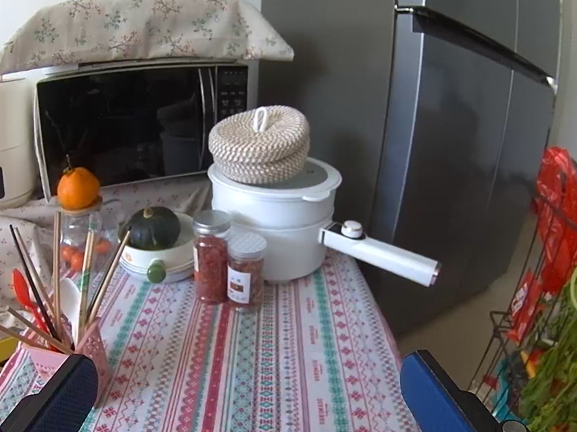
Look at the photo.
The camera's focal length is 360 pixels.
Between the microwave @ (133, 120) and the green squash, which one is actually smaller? The green squash.
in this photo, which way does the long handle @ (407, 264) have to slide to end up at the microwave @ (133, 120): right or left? Left.
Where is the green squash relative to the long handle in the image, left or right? Left.
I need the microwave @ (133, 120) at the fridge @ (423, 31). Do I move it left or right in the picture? Right.
